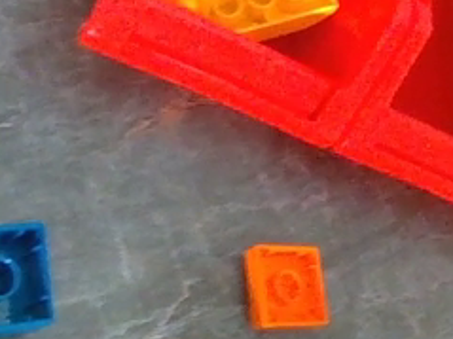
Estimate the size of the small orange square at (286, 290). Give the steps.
Physical span ~ 3.2 cm
Edges: (285, 245), (288, 327)
Apparent span = sqrt((288 - 285)**2 + (327 - 245)**2) = 82 px
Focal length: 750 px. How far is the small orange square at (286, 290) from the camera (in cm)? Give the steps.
Distance = focal length * physical span / apparent span = 750 * 3.2 / 82 = 29.3 cm
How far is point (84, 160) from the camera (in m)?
0.28
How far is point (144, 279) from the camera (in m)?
0.28
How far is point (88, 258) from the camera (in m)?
0.27
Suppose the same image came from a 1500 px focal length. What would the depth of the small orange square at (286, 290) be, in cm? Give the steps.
Distance = focal length * physical span / apparent span = 1500 * 3.2 / 82 = 58.5 cm
